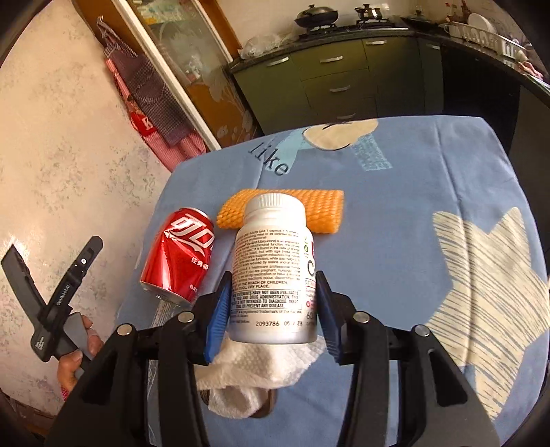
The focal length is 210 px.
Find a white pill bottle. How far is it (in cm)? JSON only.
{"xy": [272, 272], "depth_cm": 9.9}
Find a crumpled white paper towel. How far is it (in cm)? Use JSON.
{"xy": [261, 371], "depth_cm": 13.0}
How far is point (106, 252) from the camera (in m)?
0.68
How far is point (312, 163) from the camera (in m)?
0.28
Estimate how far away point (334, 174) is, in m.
0.26
